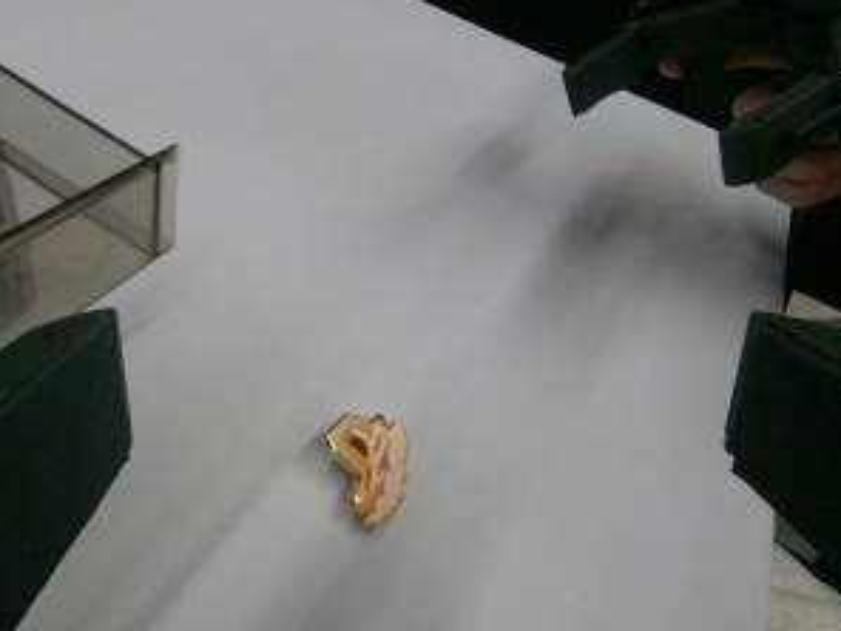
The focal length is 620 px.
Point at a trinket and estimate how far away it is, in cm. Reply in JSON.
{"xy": [373, 470], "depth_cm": 18.8}
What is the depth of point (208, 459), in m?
0.188
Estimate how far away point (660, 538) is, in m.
0.205
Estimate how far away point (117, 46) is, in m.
0.353
